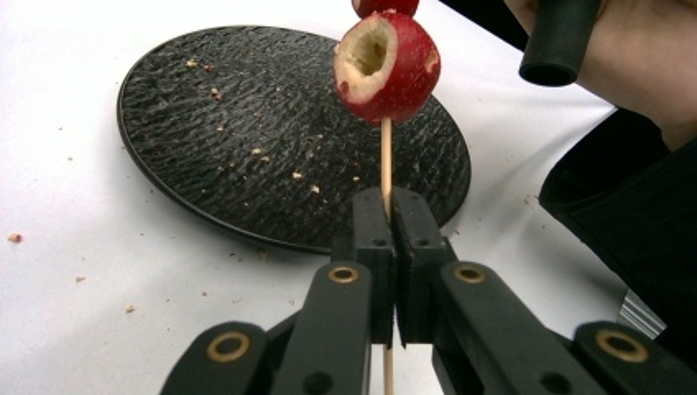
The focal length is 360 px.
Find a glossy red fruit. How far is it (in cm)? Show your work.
Location: (385, 53)
Endpoints: (347, 106), (423, 30)
Size in pixels = √((423 - 347)² + (106 - 30)²) = 107 px
Real size ≈ 2.7 cm
Depth = focal length × real size / size in pixels = 360 × 2.7 / 107 = 9.1 cm
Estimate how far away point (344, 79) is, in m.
0.10
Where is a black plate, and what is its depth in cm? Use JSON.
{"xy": [221, 145], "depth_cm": 19.2}
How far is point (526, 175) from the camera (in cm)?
28.1
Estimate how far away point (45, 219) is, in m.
0.15
